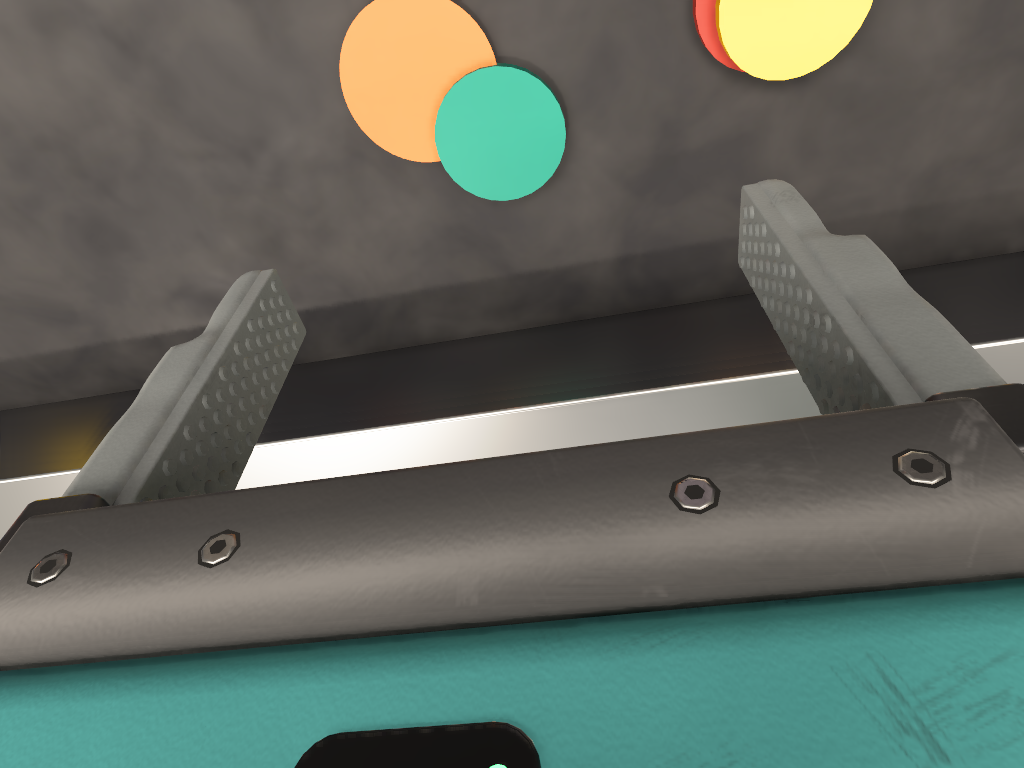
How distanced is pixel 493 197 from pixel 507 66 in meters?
0.05

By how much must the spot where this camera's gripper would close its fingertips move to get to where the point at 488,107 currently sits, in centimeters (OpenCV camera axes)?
(-0.7, -7.7, 8.6)

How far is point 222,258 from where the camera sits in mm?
284

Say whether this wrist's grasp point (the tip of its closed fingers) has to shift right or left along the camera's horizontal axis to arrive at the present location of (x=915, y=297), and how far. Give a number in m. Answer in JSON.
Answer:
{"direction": "right", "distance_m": 0.065}

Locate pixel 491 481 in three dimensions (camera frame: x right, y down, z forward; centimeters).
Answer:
(-0.2, 1.1, 6.6)

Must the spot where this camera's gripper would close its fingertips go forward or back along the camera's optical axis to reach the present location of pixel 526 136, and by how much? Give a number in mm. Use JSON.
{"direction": "forward", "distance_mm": 92}

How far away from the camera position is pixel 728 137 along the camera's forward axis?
24.7cm

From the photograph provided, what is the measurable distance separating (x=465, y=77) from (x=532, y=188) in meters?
0.05

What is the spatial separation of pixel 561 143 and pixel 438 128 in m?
0.05

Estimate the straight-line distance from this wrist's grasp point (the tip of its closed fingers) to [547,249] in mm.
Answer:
135

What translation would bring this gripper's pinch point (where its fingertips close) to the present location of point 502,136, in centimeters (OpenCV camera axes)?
(-0.2, -6.9, 9.3)

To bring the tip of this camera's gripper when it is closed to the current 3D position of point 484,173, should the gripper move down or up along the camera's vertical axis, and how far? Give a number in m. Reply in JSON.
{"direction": "up", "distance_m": 0.057}

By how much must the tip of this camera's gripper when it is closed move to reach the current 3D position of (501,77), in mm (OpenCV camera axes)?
(-2, -85, 79)

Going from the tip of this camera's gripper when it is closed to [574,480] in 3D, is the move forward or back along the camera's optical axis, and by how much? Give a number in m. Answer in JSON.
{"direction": "back", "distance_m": 0.086}

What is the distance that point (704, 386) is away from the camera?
25.4 cm

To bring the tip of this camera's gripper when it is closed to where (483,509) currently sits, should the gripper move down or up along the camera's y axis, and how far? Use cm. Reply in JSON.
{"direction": "down", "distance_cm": 4.2}

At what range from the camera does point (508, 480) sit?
66 mm

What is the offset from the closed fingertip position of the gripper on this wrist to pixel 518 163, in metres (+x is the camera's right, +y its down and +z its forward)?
(0.004, -0.061, 0.099)

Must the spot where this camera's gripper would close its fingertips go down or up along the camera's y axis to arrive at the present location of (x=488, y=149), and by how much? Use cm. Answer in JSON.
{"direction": "up", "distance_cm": 6.5}

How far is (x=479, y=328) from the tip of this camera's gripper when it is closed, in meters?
0.16
